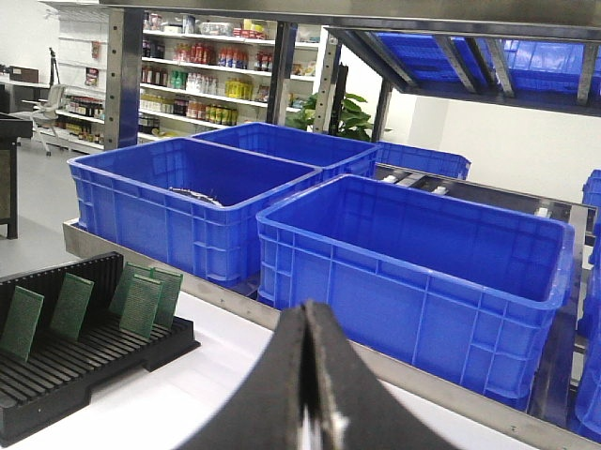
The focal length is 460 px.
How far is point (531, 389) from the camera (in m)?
0.603
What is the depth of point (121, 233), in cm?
90.9
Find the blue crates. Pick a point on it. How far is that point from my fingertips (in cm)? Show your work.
Where the fingertips would meet: at (309, 341), depth ≈ 11.7 cm
Blue crates: at (413, 272), depth ≈ 59.6 cm
Forward = object depth − fingertip depth = 59.6 − 11.7 = 47.9 cm
Right of the fingertips ≈ 14.6 cm
Down from the fingertips ≈ 4.3 cm
Straight-line distance = √(forward² + right² + down²) = √(47.9² + 14.6² + 4.3²) = 50.3 cm
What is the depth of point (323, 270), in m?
0.671
